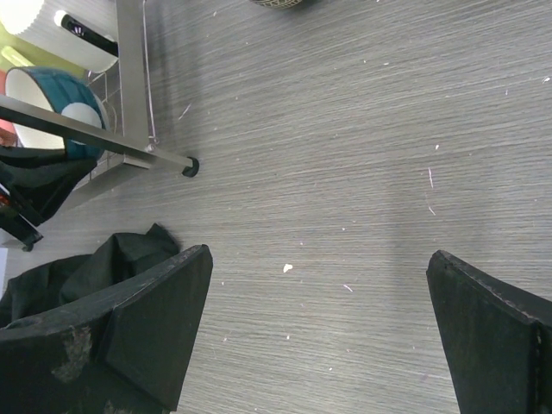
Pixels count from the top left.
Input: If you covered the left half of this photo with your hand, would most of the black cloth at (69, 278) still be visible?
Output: No
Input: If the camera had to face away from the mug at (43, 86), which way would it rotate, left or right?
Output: Right
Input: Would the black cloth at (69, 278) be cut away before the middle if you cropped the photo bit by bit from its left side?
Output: Yes
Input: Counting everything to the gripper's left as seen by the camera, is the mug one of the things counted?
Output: Yes
